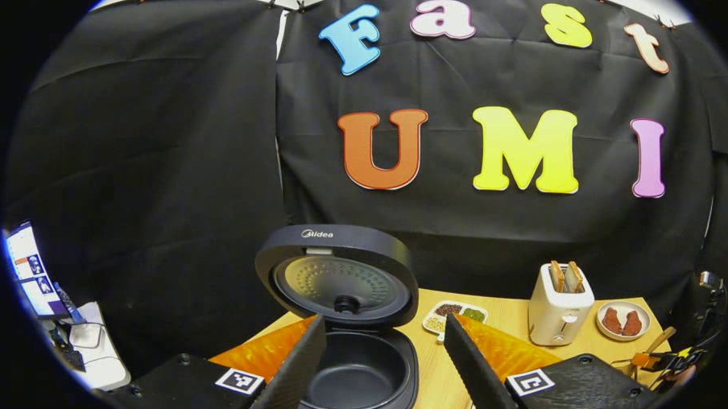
Need depth of the point at (229, 90) from the camera. No need to be exact. Tell me briefly. Somewhere near 753 mm.
What's the camera depth reading for the point at (598, 180)? No need to be exact. Tell me briefly. Roughly 527 mm from the viewpoint.
Is the point at (352, 374) farther from the camera than the point at (546, 63), or is it the other way around? Tell me briefly. The point at (546, 63).
What's the camera depth reading for the point at (395, 318)? No need to be exact. Tell me briefly. Estimated at 349 mm.
For the log: distance between the point at (184, 221) and the point at (420, 274)? No need to be exact. Tell me briefly. Just about 834 mm.
Checking: how far is the point at (352, 374) from the point at (598, 180)? No need to be exact. Answer in a sentence. It's about 861 mm.
What is the distance between the camera and the point at (420, 274)? No need to be exact. Tell me briefly. Roughly 820 mm from the viewpoint.
What's the depth to the point at (184, 221)? No need to be exact. Tell me briefly. Close to 711 mm.
